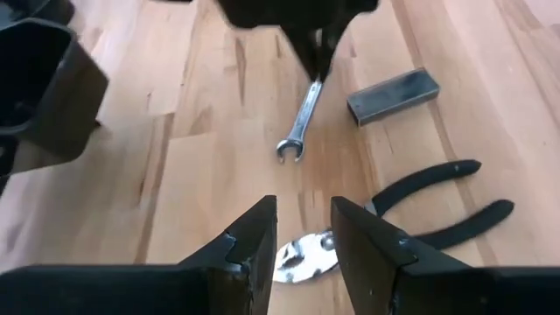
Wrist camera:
The dark-handled pliers at (423, 180) sits 7.4 inches from the camera.
Relative to the camera, the spot at pixel (500, 113) sits at a depth of 8.0 inches.
In the real scene, the dark-handled pliers at (423, 180) and the spot at pixel (310, 144) are separated by 3.4 inches, point to point.
Between the spot at pixel (349, 281) and the spot at pixel (154, 73), the distance is 12.2 inches.
The spot at pixel (310, 144) has a depth from the camera of 8.9 inches.
In terms of distance to the camera, between the spot at pixel (349, 281) and the spot at pixel (516, 37) the larger belongs to the spot at pixel (516, 37).
Depth-wise, of the spot at pixel (252, 123) and the spot at pixel (317, 54), the nearer is the spot at pixel (317, 54).
The depth of the spot at pixel (154, 73) is 12.4 inches.
